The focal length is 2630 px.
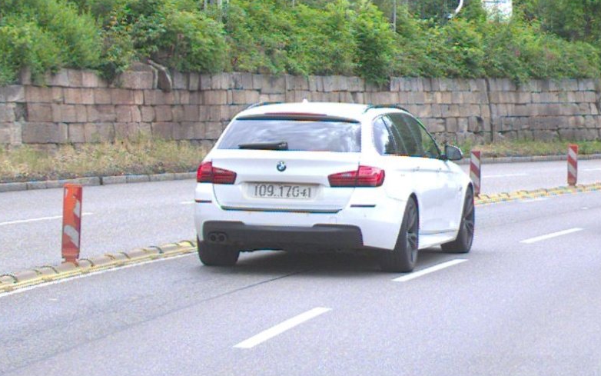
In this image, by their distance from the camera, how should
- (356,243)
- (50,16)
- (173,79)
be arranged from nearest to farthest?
(356,243), (50,16), (173,79)

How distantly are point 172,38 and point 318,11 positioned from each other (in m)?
6.49

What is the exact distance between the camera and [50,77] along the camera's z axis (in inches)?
1562

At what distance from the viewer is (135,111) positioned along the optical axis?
4233cm

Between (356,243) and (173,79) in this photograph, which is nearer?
(356,243)

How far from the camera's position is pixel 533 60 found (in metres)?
57.7

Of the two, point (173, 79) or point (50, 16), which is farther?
point (173, 79)

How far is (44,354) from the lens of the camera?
51.4 feet

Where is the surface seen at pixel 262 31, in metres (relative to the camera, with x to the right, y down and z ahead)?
(-0.68, -2.81, 47.65)

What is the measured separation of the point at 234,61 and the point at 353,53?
17.4 ft

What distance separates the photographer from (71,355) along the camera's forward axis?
612 inches

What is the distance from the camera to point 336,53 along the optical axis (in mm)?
49524

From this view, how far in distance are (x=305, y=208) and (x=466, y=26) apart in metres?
35.5

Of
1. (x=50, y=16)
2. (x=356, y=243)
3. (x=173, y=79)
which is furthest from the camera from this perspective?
(x=173, y=79)

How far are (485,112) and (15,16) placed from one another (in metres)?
17.0

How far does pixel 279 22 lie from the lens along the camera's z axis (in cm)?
4875

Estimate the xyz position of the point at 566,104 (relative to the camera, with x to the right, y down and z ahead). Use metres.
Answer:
(6.01, -1.87, 59.31)

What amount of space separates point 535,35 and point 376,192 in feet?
124

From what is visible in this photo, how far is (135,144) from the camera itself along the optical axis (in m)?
42.0

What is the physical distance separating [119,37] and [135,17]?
1.31 meters

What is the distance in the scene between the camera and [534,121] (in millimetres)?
57822

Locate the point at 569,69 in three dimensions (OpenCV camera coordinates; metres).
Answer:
(6.06, -2.66, 59.32)
